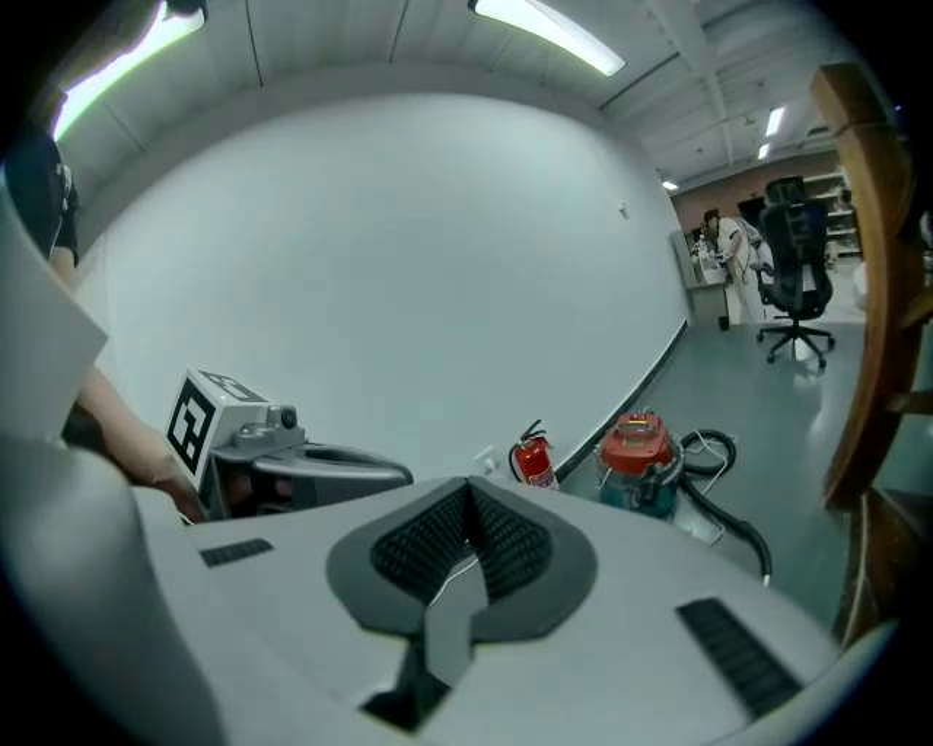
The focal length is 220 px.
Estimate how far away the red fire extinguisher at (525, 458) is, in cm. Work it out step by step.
Actual size ≈ 15.3 cm
Opposite edges: (508, 462), (546, 454)
Apparent size = √((546 − 508)² + (462 − 454)²) = 39 px
Depth = focal length × actual size ÷ apparent size = 220 × 15.3 ÷ 39 = 86.3 cm
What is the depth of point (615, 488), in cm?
57.1
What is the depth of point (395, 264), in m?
0.70
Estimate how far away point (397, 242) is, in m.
0.69
